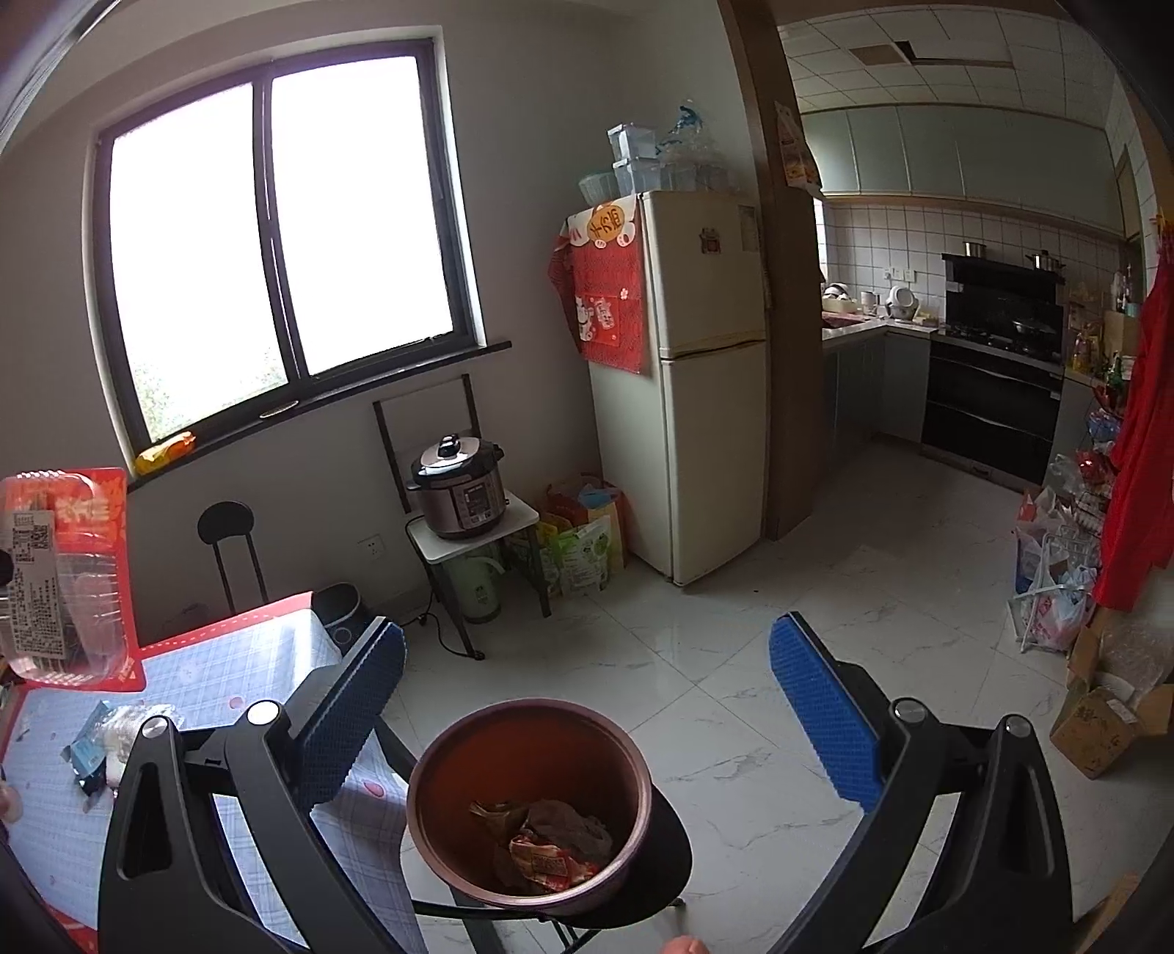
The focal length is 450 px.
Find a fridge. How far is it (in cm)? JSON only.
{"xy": [682, 428], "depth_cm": 137.0}
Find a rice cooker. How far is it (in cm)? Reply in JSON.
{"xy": [454, 475], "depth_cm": 124.8}
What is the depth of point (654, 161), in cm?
108.9
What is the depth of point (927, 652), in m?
1.116
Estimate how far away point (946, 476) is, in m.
2.034
